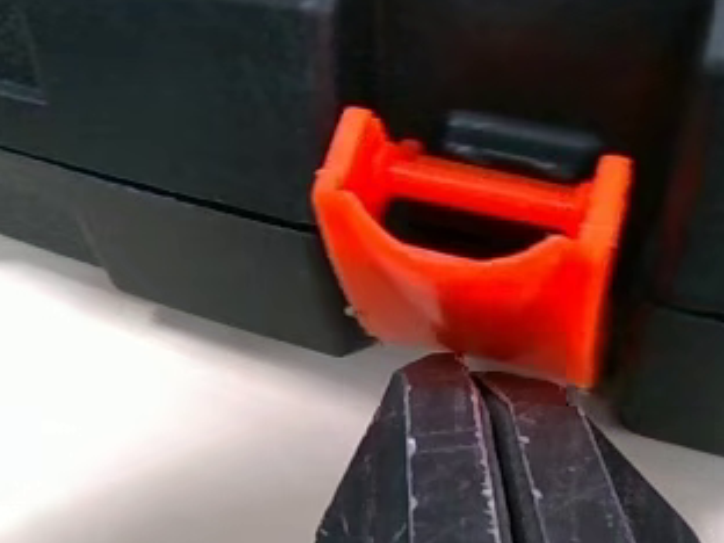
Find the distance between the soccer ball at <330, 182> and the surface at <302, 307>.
Not in the image
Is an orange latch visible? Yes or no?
Yes
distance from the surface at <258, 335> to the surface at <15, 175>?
3.8 centimetres
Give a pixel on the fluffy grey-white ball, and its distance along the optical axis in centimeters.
No fluffy grey-white ball in view
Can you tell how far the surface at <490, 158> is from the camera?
9.1 centimetres
